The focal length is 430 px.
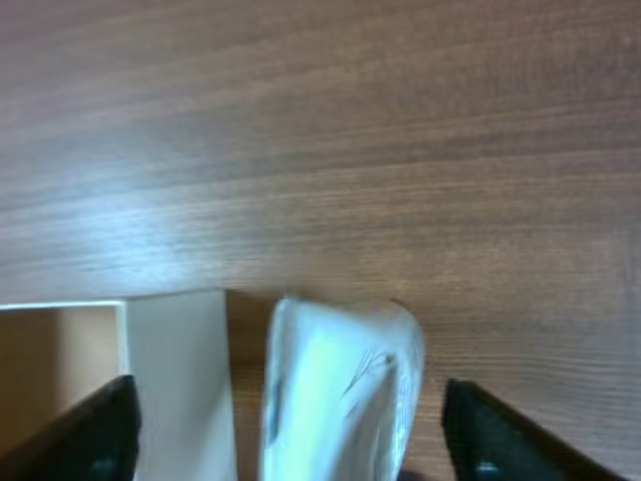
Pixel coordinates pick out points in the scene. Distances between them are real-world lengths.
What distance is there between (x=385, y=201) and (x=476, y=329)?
91mm

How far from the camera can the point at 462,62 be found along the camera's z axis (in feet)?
0.861

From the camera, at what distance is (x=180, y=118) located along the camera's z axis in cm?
30.0

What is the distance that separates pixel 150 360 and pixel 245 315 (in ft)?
0.288

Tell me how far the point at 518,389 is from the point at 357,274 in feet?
0.362

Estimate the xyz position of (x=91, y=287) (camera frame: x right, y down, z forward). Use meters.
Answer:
(-0.166, 0.034, 0.306)

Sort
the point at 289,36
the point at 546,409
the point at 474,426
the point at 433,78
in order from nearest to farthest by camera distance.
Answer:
the point at 474,426 → the point at 546,409 → the point at 433,78 → the point at 289,36

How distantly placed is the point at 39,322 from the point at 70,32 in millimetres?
223

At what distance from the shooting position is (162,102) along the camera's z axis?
30.3cm

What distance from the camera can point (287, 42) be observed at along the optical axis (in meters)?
0.286

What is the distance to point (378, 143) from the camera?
0.270 meters

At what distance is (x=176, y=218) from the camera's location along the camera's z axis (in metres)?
0.295

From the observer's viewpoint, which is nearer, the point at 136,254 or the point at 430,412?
the point at 430,412

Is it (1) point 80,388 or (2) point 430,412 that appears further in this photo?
(1) point 80,388

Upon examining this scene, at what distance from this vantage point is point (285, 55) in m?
0.286

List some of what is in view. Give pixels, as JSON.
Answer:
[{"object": "tube", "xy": [339, 388]}]

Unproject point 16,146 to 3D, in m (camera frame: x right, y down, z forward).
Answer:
(-0.239, -0.074, 0.328)

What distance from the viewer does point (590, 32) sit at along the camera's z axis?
24.9cm
